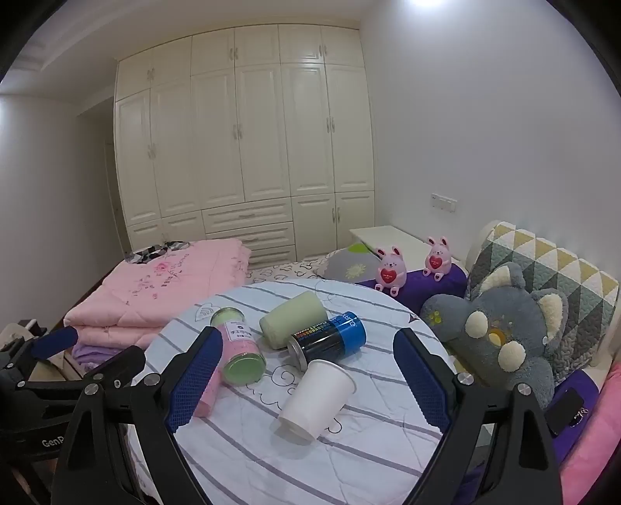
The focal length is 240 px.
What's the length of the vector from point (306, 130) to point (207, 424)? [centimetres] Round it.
210 cm.
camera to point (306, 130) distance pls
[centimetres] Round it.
183 cm.
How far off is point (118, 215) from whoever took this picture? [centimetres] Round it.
283 cm.
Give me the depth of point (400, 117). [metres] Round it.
1.43 m.
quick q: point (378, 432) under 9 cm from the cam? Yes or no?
No.
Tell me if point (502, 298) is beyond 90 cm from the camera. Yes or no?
No.
